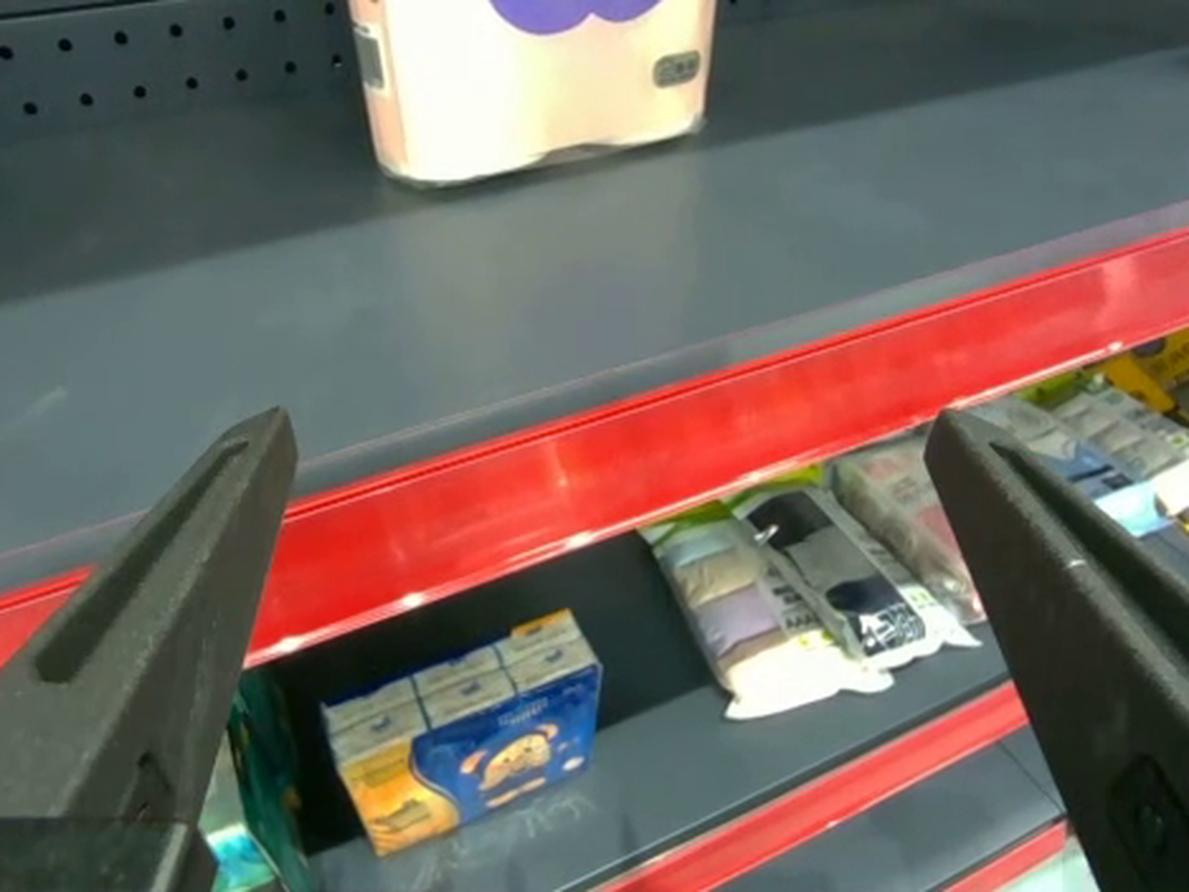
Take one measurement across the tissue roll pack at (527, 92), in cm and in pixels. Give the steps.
Actual size: about 15.0 cm
Edge pixels: (366, 92), (703, 92)
Size in the image = 703 - 366 = 337 px
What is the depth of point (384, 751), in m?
0.463
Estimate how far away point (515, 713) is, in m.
0.489
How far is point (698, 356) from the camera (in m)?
0.265
